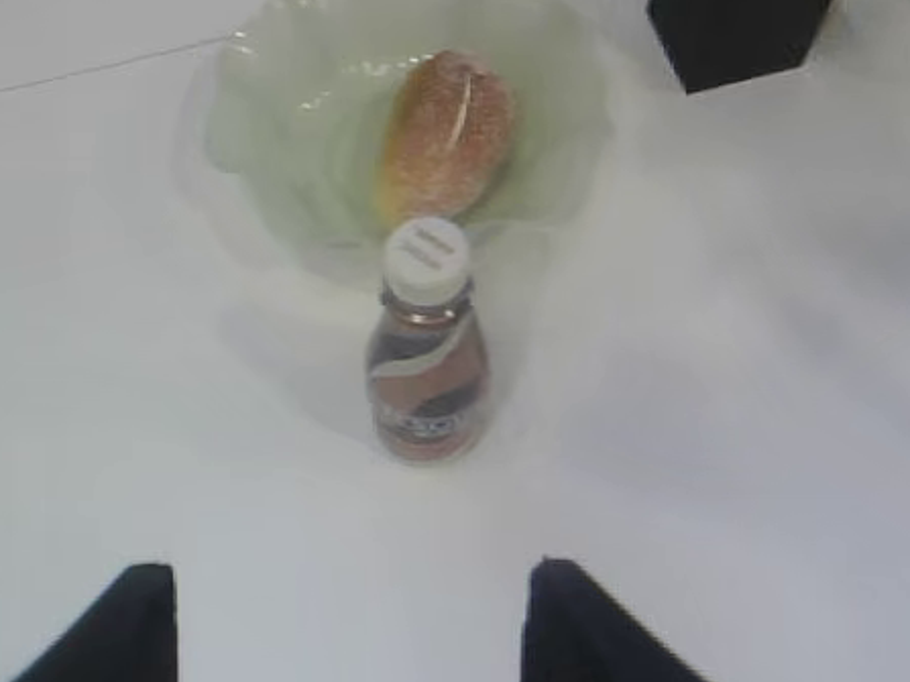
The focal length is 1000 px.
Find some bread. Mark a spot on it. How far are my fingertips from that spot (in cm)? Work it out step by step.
Where the fingertips would meet: at (348, 634), depth ≈ 12.0 cm
Bread: at (444, 127), depth ≈ 52.4 cm
Ahead = object depth - fingertip depth = 52.4 - 12.0 = 40.4 cm
Right of the fingertips ≈ 5.8 cm
Down from the fingertips ≈ -15.9 cm
Distance = √(ahead² + right² + down²) = √(40.4² + 5.8² + (-15.9)²) = 43.8 cm
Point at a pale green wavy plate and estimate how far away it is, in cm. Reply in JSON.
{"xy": [290, 68], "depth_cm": 59.6}
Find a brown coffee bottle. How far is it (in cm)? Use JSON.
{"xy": [432, 347], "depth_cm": 40.5}
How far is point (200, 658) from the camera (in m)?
0.480
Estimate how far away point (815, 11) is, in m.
0.554
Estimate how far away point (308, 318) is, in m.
0.554
